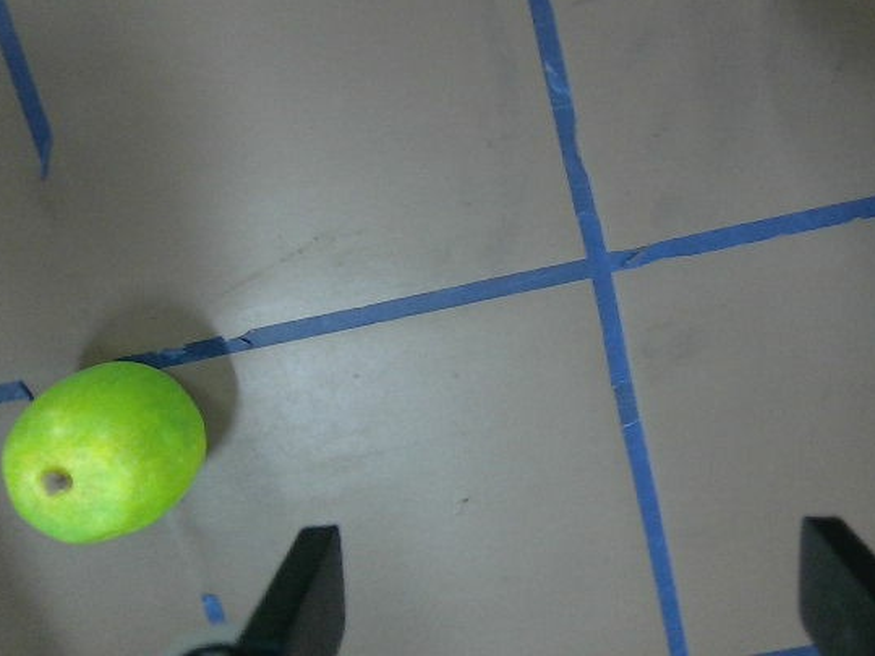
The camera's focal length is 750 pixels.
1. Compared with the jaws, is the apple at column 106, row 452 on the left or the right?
Left
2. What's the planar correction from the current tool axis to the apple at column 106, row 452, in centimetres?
Left by 18.8cm; down by 4.1cm
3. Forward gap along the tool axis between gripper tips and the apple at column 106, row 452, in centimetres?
16.3cm
